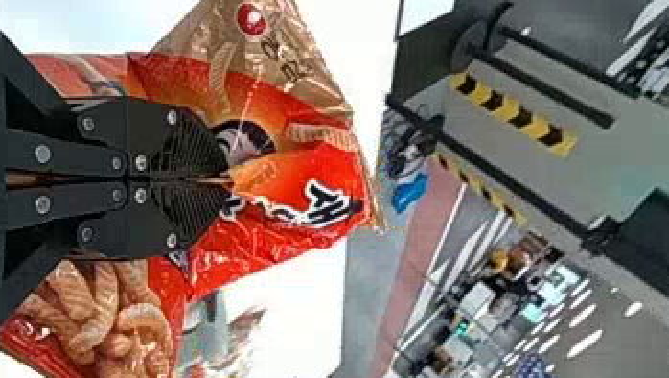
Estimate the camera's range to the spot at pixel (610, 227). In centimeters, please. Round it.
About 142 cm
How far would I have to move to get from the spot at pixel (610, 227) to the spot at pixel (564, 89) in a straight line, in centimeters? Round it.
About 138 cm
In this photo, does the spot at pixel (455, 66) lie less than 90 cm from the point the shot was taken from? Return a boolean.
False
